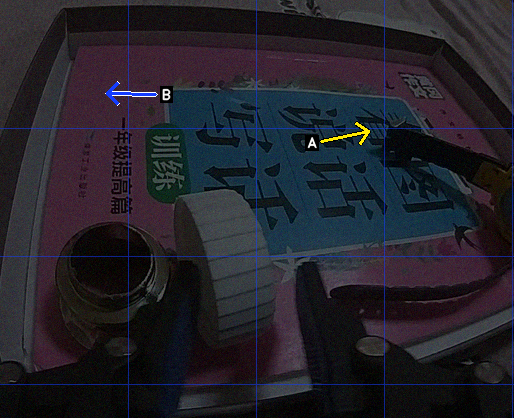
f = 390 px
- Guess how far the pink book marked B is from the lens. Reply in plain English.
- It's 20.1 centimetres away.
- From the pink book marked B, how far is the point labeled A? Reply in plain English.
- It's about 15.6 centimetres.
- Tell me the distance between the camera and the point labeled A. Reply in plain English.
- The camera is 22.6 centimetres from the point labeled A.
